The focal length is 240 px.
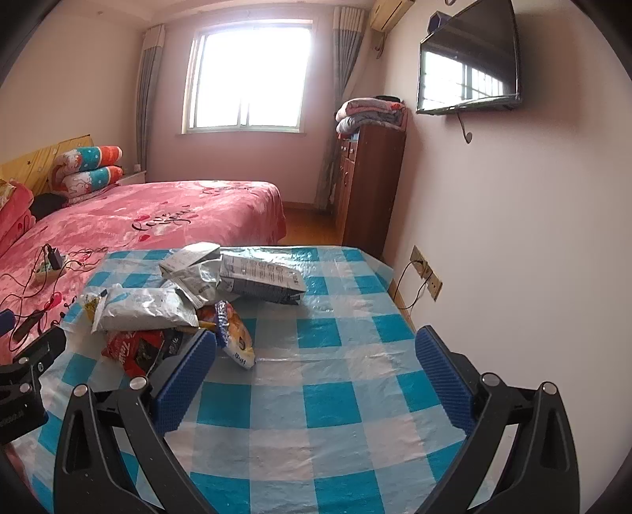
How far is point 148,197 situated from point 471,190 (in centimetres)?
169.1

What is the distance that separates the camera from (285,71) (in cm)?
201.6

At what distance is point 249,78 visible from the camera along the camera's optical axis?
204.9cm

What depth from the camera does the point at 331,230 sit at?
2.195 metres

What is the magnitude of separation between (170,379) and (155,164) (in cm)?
325.8

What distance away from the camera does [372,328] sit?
33.7cm

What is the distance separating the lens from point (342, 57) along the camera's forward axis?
1795mm

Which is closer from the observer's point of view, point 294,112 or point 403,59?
point 403,59

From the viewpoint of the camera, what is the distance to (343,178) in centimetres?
186.8

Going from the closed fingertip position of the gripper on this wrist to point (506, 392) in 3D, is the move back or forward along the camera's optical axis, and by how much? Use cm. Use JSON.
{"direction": "back", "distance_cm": 7.7}

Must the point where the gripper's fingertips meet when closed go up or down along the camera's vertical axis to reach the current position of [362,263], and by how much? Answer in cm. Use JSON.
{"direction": "up", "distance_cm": 3.2}

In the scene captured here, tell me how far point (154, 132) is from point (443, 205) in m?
3.130

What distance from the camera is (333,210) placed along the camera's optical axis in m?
2.308

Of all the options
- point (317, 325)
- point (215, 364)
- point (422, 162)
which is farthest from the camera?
point (422, 162)

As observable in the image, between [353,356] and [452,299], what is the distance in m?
0.696

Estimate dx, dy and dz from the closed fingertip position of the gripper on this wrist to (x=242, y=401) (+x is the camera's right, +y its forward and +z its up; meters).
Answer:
(-0.081, 0.089, -0.112)

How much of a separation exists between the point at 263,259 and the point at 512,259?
64.9 centimetres

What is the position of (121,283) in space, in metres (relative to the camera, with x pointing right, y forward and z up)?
(-0.379, 0.353, -0.043)

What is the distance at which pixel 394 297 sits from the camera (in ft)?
4.519

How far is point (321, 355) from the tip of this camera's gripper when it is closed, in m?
0.178

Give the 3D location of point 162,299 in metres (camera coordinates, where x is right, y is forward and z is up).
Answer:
(-0.201, 0.264, -0.049)

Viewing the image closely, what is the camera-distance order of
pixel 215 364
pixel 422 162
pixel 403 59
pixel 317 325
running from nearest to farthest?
pixel 215 364 < pixel 317 325 < pixel 422 162 < pixel 403 59

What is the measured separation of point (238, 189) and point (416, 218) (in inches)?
41.18

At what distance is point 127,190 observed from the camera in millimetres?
1408

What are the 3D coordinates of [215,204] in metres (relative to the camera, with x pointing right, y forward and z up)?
(-0.494, 1.074, 0.273)

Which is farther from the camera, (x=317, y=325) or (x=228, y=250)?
(x=228, y=250)
